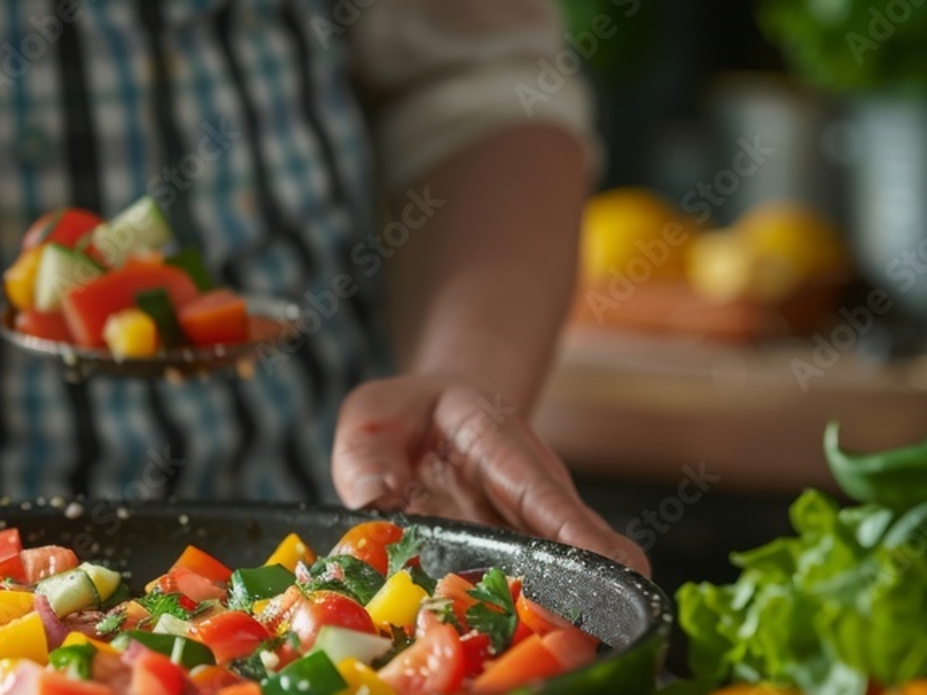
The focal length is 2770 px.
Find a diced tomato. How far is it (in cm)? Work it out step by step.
Pixel: (121, 296)
Endpoints: (65, 319), (185, 272)
Size in the image = sqrt((185 - 65)^2 + (319 - 272)^2) = 129 px
Physical size: about 4.7 cm
Distance from the camera = focal length * physical size / size in the image = 2770 * 4.7 / 129 = 100.9 cm
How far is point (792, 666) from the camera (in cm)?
74.7
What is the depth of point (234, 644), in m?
0.83
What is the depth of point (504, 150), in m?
1.24
